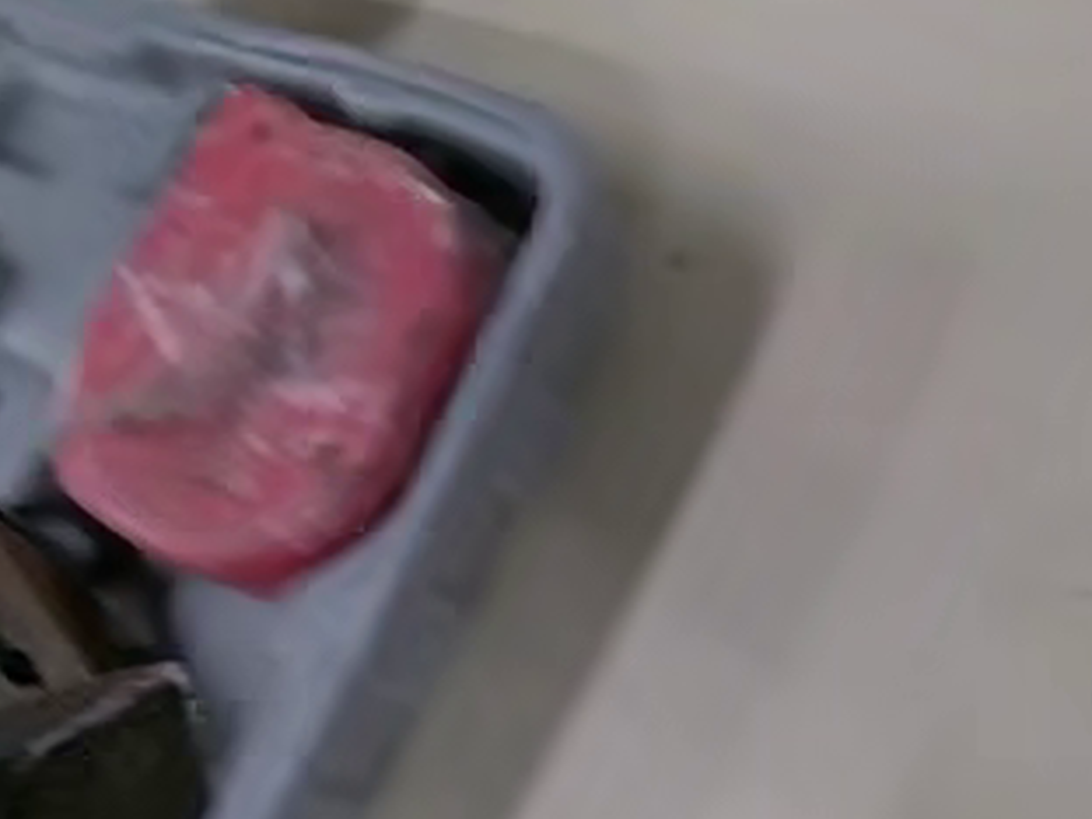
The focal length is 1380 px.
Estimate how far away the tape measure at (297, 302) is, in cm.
16.2
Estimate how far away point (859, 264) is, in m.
0.147
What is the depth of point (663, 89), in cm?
16.1
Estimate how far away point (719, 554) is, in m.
0.148
